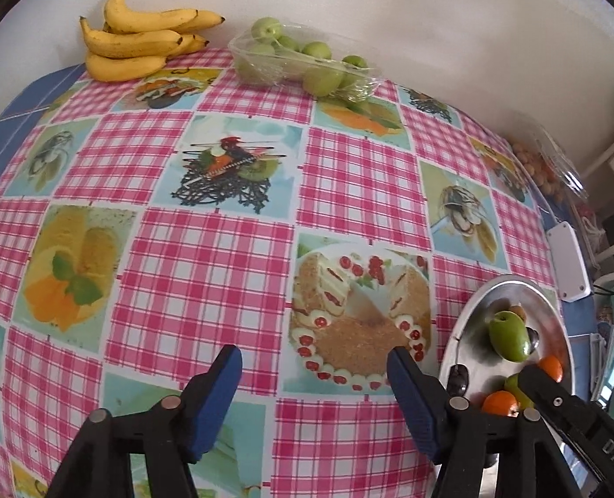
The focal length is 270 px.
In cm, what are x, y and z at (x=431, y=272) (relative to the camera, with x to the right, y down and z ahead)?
(10.8, 1.9, 21.5)

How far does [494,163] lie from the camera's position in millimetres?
332

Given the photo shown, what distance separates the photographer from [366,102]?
0.317 metres

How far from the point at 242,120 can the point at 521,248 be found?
0.362 meters

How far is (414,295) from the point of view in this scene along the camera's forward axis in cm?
20.2

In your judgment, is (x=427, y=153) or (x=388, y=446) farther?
(x=427, y=153)

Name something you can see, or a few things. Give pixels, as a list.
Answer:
- tray [478, 311]

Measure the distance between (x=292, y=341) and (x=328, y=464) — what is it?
0.090 m

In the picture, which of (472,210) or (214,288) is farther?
(472,210)

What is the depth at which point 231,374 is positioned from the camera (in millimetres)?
87

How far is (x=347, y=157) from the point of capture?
253mm

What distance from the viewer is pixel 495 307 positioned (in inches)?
8.11

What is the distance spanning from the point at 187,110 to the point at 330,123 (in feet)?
0.513

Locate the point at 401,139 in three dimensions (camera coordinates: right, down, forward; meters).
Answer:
(0.109, -0.132, 0.286)

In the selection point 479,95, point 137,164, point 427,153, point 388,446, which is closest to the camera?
point 388,446

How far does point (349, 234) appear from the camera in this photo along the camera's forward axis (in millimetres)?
213

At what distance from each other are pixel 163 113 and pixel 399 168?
262 millimetres

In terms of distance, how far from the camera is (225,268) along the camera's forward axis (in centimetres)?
18.2
